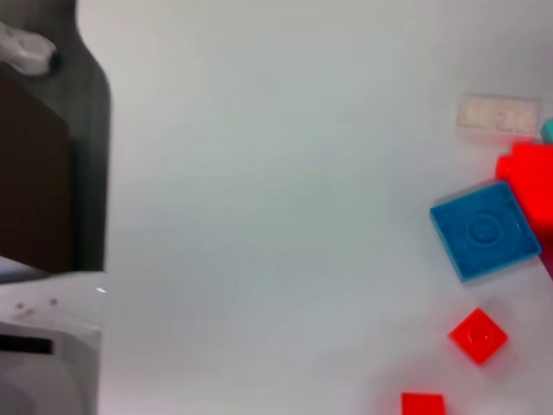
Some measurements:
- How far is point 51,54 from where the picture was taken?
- Looks like 45.4 in.
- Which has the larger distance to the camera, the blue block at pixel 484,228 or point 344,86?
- The more distant is point 344,86.
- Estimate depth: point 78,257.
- 40.0 in or so.
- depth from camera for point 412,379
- Depth: 8.0 in.
